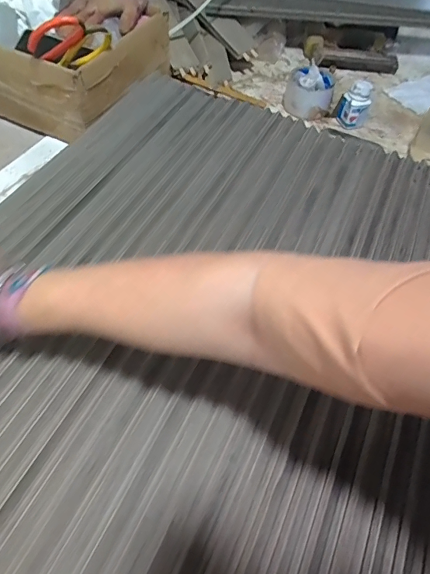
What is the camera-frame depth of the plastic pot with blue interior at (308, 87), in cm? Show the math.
Edges: (311, 60), (311, 120)
Real span across the view ≈ 11.0 cm
Span in pixels = 120 − 60 = 60 px
Focal length ≈ 410 px
Depth = focal length × real span ÷ span in pixels = 410 × 11.0 ÷ 60 = 75.2 cm
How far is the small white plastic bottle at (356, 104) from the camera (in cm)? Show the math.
Edges: (361, 80), (346, 129)
Real span across the view ≈ 9.0 cm
Span in pixels = √((361 − 346)² + (129 − 80)²) = 51 px
Depth = focal length × real span ÷ span in pixels = 410 × 9.0 ÷ 51 = 72.4 cm
